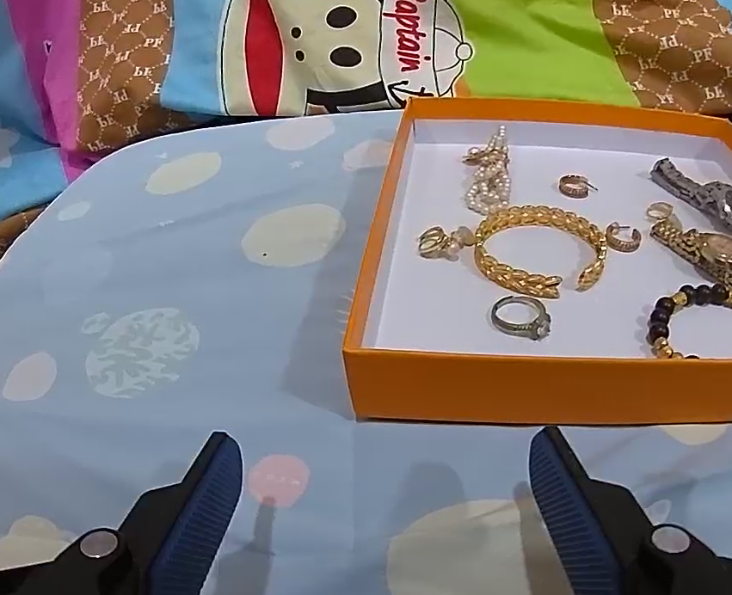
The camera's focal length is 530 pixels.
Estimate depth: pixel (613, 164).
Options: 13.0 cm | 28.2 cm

28.2 cm

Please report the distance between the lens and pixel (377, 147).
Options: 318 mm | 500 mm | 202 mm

318 mm

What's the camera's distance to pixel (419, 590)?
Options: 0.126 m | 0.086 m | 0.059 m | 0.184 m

0.126 m

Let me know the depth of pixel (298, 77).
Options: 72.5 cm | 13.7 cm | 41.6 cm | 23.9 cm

41.6 cm

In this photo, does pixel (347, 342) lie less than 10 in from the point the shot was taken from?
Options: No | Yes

Yes

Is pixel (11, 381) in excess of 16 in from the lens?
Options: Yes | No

No

